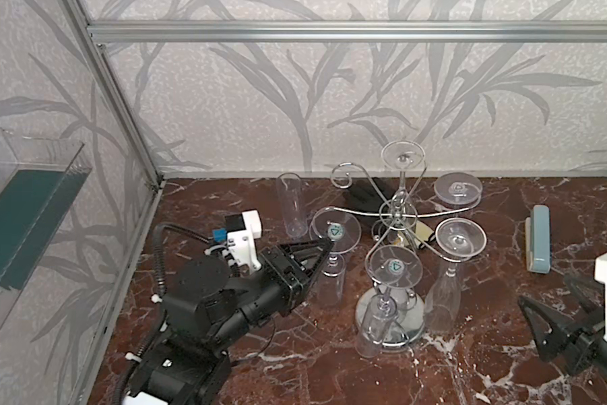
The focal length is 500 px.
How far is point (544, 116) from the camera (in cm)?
115.8
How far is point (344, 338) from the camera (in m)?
0.957
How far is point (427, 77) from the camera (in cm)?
107.7
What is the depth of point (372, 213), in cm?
72.9
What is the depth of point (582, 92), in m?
1.111
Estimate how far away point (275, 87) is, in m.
1.090
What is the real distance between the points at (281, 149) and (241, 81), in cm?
20.5
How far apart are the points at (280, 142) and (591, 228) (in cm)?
76.1
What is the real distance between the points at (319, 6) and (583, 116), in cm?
65.8
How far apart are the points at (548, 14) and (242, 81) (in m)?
0.644
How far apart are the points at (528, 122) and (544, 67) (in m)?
0.151
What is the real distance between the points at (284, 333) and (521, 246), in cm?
54.6
